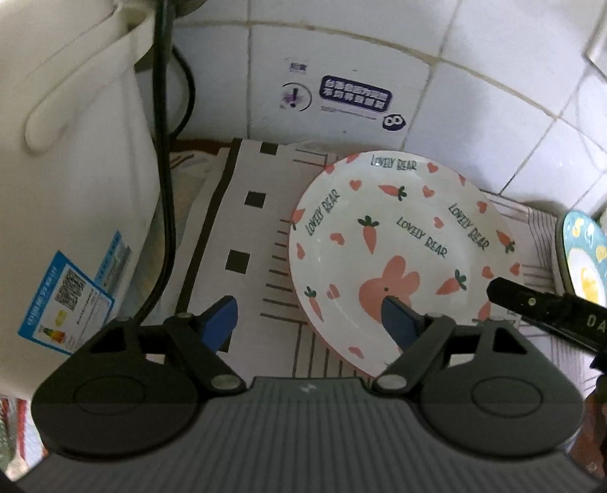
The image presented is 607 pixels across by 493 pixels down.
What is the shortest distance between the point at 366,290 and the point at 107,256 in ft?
0.552

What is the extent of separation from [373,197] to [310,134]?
0.279ft

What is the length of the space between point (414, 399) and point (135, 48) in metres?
0.174

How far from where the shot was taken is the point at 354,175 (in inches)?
9.14

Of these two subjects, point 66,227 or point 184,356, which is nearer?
point 184,356

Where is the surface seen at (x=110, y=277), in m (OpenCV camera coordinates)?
(-0.113, 0.024, 0.135)

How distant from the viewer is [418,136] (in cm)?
24.4

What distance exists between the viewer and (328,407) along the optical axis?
5.3cm

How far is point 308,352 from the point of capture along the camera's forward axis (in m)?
0.174

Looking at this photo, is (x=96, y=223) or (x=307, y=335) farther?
(x=307, y=335)

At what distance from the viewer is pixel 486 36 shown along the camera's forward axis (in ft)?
0.475

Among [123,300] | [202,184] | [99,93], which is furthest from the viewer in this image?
[202,184]

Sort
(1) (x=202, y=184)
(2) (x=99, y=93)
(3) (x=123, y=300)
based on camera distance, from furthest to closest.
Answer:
(1) (x=202, y=184) → (3) (x=123, y=300) → (2) (x=99, y=93)

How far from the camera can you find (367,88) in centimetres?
21.2

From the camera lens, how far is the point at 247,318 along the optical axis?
0.178 m

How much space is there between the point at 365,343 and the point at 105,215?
0.571 ft

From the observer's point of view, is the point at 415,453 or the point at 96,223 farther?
the point at 96,223

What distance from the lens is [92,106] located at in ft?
0.294

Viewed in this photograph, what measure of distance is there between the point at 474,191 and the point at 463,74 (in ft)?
0.351

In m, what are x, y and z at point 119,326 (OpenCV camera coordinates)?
(-0.063, 0.031, 0.077)

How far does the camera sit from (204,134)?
10.36 inches

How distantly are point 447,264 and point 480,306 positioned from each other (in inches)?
1.83

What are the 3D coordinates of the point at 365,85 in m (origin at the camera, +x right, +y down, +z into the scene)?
(0.049, -0.125, 0.210)
